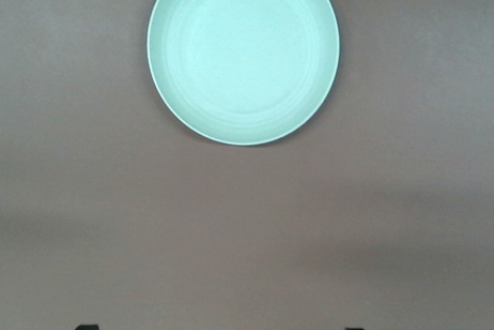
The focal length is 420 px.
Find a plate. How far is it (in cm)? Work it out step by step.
Location: (244, 44)
Opposite edges: (148, 44), (339, 44)
Apparent span = 339 − 148 = 191 px
Actual span ≈ 22.6 cm
Distance = focal length × actual span / apparent span = 420 × 22.6 / 191 = 49.7 cm
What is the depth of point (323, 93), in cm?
50.3
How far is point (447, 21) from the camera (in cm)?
49.8
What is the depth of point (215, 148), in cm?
53.1
